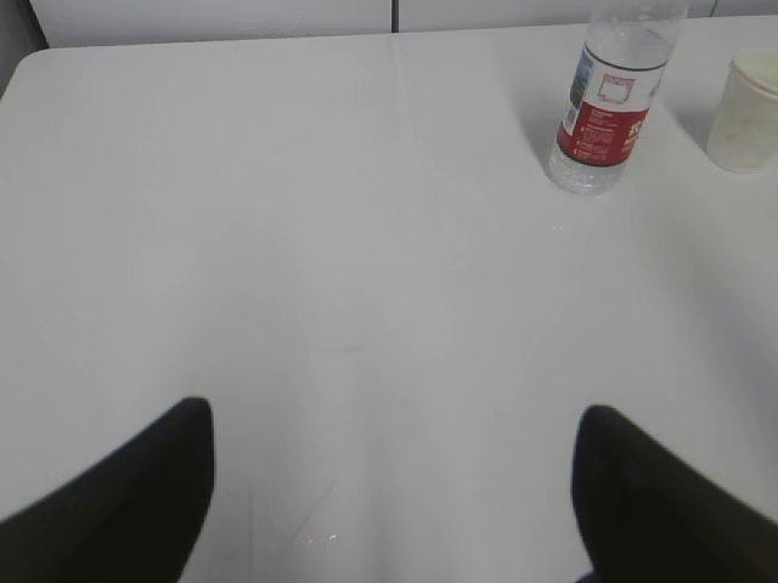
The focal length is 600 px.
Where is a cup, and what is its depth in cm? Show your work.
Location: (744, 130)
Edge pixels: (742, 52), (742, 171)
Size in the image = 171 - 52 = 119 px
Real size ≈ 9.4 cm
Depth = focal length × real size / size in the image = 600 × 9.4 / 119 = 47.4 cm
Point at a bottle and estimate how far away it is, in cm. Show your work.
Location: (633, 35)
Edge pixels: (574, 81), (649, 102)
Size in the image = √((649 - 574)² + (102 - 81)²) = 78 px
Real size ≈ 5.3 cm
Depth = focal length × real size / size in the image = 600 × 5.3 / 78 = 40.8 cm
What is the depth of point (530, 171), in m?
0.502
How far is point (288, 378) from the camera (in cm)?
37.1
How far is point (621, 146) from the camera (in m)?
0.433
